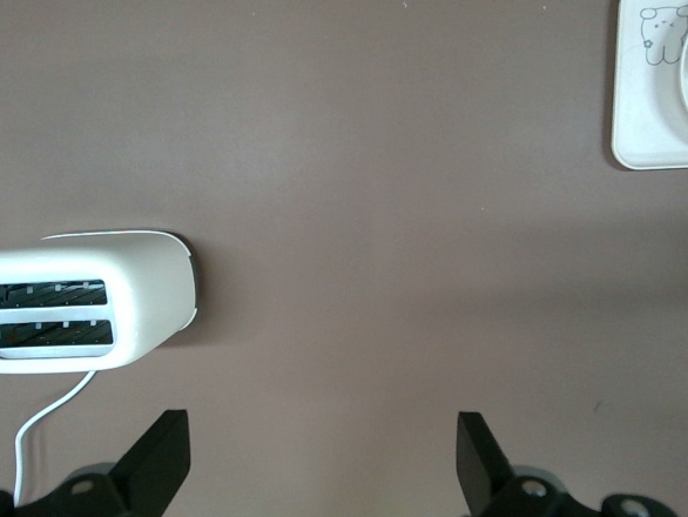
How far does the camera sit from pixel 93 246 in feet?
1.567

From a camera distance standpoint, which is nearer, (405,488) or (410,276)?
(410,276)

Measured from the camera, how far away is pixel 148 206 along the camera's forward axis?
596mm

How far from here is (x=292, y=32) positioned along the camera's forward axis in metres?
0.553

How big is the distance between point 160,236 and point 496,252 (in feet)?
1.400

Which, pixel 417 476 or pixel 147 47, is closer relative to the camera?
pixel 147 47

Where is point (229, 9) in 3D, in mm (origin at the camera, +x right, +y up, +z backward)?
(-138, 299, -552)

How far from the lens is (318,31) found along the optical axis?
0.551 m

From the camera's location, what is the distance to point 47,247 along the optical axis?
48.1 centimetres

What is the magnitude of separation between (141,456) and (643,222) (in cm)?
62.7

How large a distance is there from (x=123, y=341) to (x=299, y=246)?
235 millimetres

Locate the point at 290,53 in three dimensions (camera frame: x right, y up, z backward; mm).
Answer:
(-65, 249, -556)

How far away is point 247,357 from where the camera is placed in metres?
0.622

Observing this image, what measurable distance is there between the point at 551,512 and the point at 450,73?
540 mm

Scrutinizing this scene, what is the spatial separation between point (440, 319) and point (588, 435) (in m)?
0.266

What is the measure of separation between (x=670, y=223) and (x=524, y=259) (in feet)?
0.611

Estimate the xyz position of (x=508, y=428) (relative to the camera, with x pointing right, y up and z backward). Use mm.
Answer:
(228, -234, -617)

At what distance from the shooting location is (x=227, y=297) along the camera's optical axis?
24.01 inches

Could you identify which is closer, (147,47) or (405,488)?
(147,47)

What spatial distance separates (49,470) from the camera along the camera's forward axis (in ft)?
2.190

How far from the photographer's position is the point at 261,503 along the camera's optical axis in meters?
0.656
